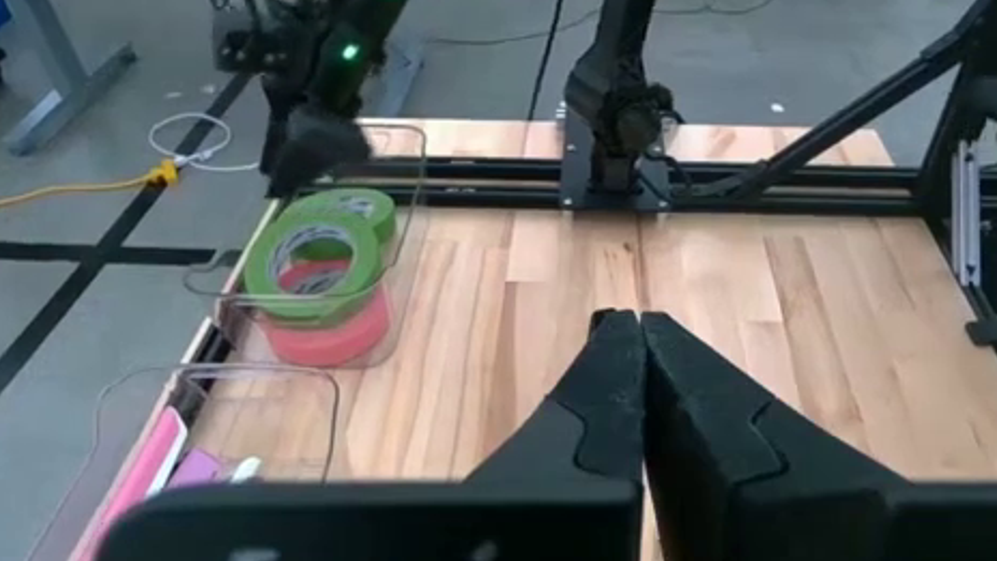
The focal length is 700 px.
**If the pink roll near [327, 347] were shoved to the left across the picture, would it head toward the edge or the middle?**
The edge.

**With pixel columns counted from the left edge, is the green tape roll near [308, 228]'s column minus the centre column negative or positive?**
Negative.

